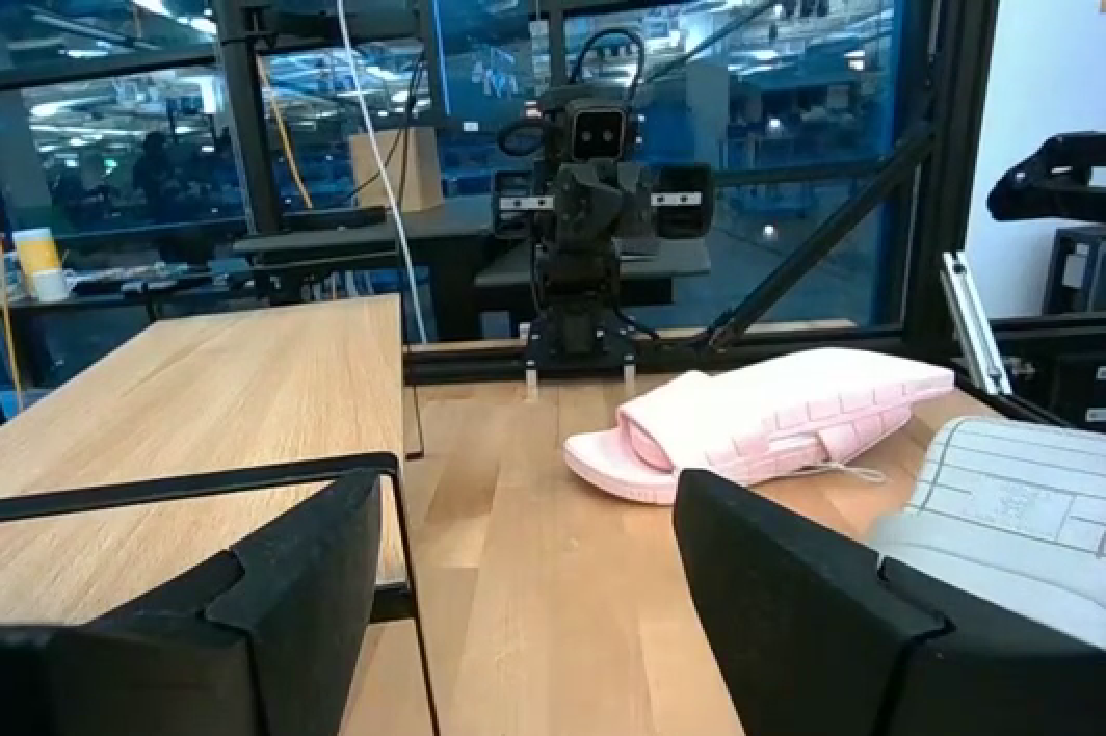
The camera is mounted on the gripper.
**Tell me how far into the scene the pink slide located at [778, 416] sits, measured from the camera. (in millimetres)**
roughly 480 mm

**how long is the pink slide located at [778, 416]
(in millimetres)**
roughly 299 mm

